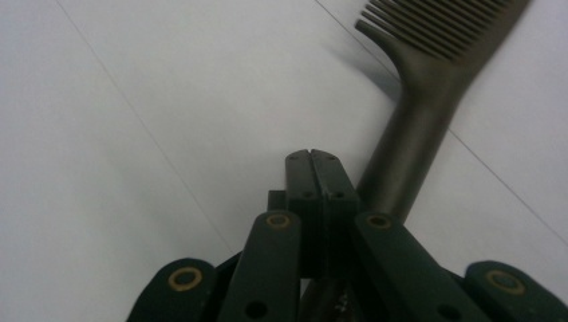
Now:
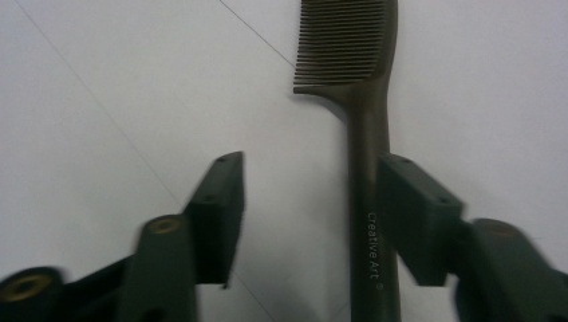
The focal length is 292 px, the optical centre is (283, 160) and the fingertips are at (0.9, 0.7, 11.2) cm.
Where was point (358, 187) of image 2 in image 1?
[476, 272]
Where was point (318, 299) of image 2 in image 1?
out of view
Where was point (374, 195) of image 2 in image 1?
[518, 296]
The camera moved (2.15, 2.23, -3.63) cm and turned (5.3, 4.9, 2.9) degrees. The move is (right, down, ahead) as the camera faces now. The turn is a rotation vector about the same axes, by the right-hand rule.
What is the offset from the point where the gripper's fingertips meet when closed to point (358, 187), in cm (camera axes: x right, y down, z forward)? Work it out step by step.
In image 1: (476, 272)
Lens distortion: small
Corrected for the turn = (476, 272) rotated by (-5.3, -4.9, -2.9) degrees = (454, 288)
Disparity in y = 288 - 187 = 101 px
Pixels from centre = 288 - 160 = 128 px
Depth = (focal length * move down - pixels from centre * move ahead) / disparity = (292 * 2.23 - 128 * (-3.63)) / 101 = (651.16 - (-464.64)) / 101 = 1115.8 / 101 = 11.0 cm
Right of the camera = (x - centre x) * depth / focal length = (358 - 283) * 11.0 / 292 = 2.8 cm
Down from the camera = (y - centre y) * depth / focal length = (187 - 160) * 11.0 / 292 = 1.0 cm
Offset = (right, down, depth) - fingertips = (2.8, 1.0, 11.0) - (0.9, 0.7, 11.2) = (1.9, 0.3, -0.2) cm
Would the fingertips close on that exact spot? yes
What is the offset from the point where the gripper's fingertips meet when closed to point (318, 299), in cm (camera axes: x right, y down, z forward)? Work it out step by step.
In image 1: out of view, so can't triangulate
Estimated depth ~ 12.9 cm
Right of the camera = (x - centre x) * depth / focal length = (318 - 283) * 12.9 / 292 = 1.5 cm
Down from the camera = (y - centre y) * depth / focal length = (299 - 160) * 12.9 / 292 = 6.1 cm
Offset = (right, down, depth) - fingertips = (1.5, 6.1, 12.9) - (0.9, 0.7, 11.2) = (0.6, 5.4, 1.7) cm
Would the fingertips close on that exact spot? no
